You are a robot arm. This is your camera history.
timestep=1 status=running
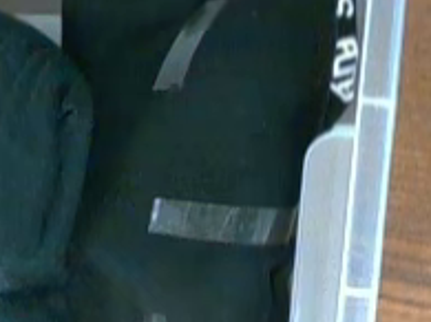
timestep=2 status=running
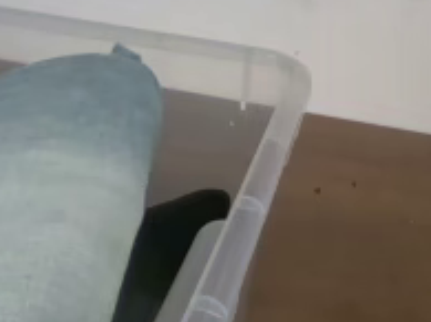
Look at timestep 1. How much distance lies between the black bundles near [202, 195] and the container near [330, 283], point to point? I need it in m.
0.073
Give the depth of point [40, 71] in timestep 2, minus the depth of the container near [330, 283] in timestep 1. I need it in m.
0.127
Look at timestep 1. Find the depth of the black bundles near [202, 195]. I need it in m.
0.255
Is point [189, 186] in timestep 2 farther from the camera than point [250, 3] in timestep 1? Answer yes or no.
Yes.
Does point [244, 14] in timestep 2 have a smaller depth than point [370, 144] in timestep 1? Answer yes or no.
No.
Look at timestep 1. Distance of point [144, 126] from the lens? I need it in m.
0.268
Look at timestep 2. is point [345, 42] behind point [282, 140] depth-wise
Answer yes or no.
Yes.
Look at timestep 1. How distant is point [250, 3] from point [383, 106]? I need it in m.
0.095
